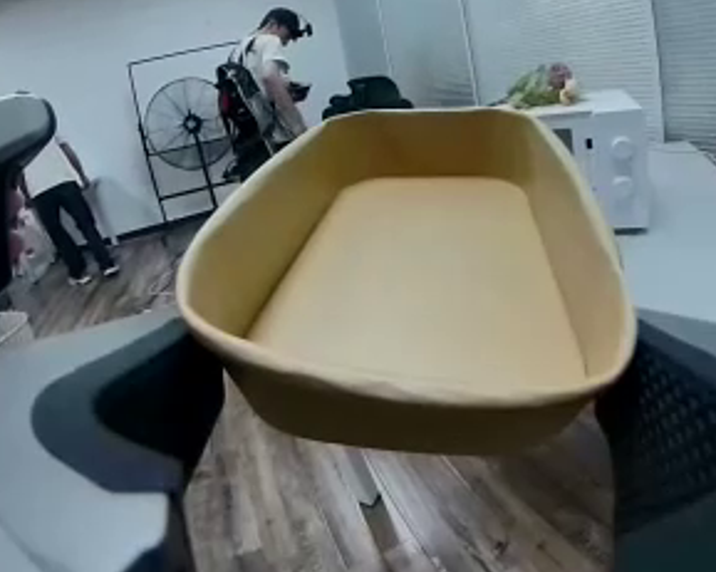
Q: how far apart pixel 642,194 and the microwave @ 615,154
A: 0.4 ft
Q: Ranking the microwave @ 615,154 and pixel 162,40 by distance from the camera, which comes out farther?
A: pixel 162,40
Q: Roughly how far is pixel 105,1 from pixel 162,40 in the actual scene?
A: 2.8 ft
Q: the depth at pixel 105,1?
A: 9.9 ft
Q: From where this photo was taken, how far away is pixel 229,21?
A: 11.3 ft
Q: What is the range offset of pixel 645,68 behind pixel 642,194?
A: 1.2 ft
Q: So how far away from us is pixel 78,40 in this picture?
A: 10.3 ft
